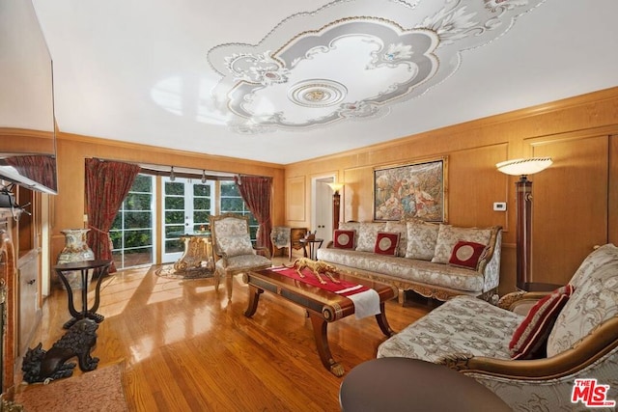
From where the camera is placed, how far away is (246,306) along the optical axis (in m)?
3.27

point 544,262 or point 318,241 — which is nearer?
point 544,262

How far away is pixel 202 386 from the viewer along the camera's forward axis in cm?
179

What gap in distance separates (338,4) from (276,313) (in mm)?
2954

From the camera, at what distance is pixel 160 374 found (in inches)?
75.3

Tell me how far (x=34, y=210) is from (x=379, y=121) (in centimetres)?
413

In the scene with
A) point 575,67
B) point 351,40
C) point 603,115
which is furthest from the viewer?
point 603,115

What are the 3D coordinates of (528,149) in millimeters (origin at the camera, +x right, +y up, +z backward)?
(2709, 703, -3203)

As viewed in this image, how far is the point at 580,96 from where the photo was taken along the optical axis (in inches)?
110

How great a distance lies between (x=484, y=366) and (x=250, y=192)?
5878mm

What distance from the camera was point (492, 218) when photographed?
351cm

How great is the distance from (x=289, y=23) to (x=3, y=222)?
7.17 feet

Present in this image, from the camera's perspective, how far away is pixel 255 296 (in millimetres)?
2916

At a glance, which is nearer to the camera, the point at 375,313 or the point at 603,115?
the point at 375,313

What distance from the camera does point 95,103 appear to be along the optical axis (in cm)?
297

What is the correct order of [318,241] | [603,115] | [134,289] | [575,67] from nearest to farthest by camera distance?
[575,67] → [603,115] → [134,289] → [318,241]

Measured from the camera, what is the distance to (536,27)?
1766 millimetres

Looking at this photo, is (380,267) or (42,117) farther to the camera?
(380,267)

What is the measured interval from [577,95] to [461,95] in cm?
123

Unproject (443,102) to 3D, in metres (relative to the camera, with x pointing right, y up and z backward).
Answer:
(1.57, 1.20, -3.02)

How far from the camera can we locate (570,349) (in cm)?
91

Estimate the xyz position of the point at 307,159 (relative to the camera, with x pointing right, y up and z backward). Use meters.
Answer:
(-0.04, 1.13, -6.34)

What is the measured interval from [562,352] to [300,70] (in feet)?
7.88
